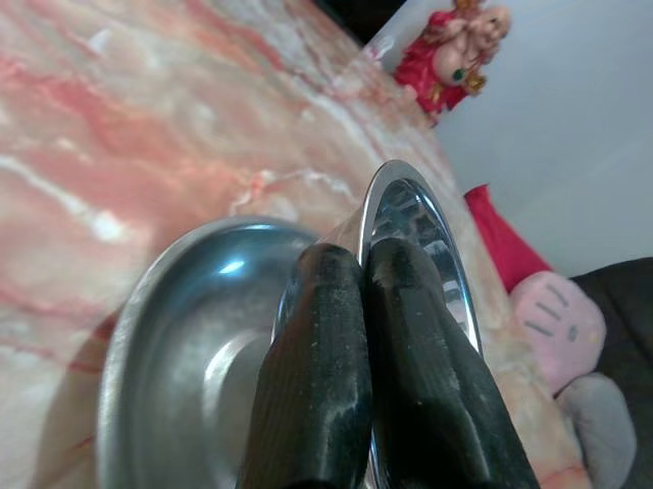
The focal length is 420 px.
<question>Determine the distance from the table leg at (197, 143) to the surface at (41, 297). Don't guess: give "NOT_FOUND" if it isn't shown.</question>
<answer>NOT_FOUND</answer>
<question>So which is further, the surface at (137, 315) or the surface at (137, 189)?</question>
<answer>the surface at (137, 189)</answer>
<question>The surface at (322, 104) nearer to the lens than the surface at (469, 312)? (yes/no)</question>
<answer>no</answer>
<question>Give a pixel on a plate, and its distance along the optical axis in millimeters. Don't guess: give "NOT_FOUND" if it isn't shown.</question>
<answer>(164, 347), 152 millimetres</answer>
